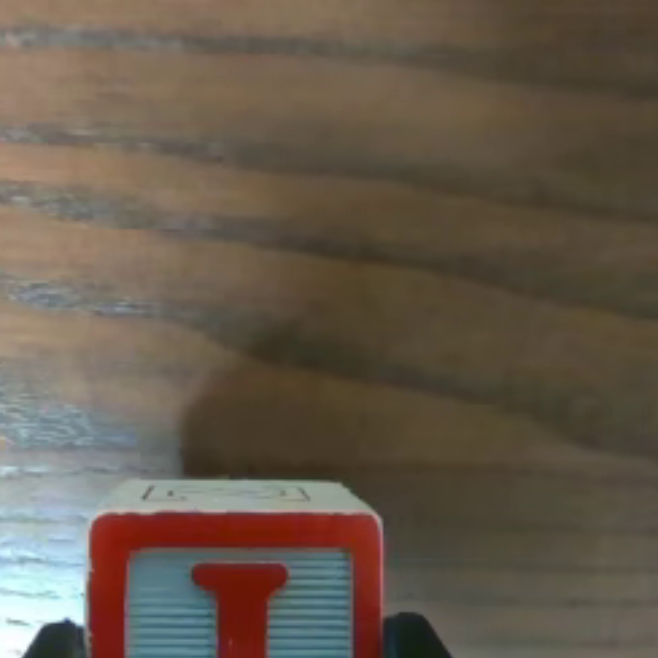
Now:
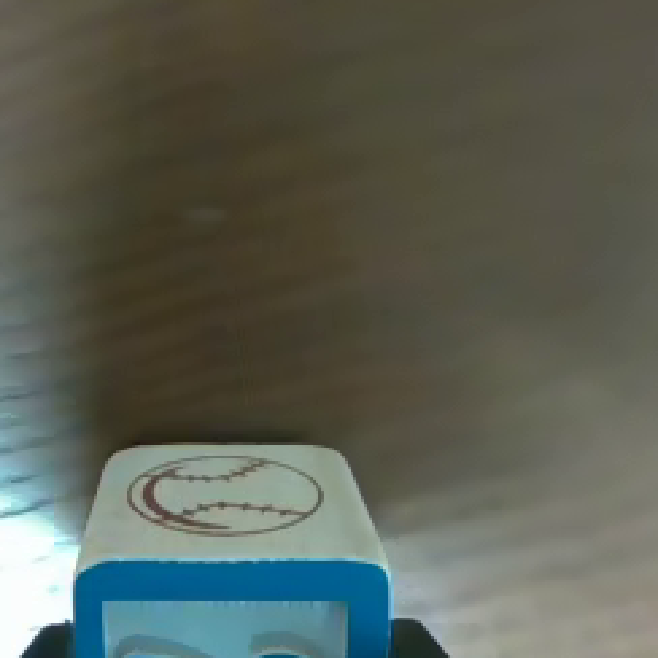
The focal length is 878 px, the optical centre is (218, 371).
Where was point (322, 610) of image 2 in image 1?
moved
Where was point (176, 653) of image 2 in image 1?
moved
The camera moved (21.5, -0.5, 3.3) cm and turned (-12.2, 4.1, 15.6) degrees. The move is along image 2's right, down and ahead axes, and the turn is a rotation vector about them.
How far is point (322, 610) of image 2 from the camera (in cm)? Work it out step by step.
In image 1: it moved, so can't triangulate
Estimated depth ≈ 7.8 cm
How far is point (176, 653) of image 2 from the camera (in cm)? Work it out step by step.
In image 1: it moved, so can't triangulate
Estimated depth ≈ 7.9 cm
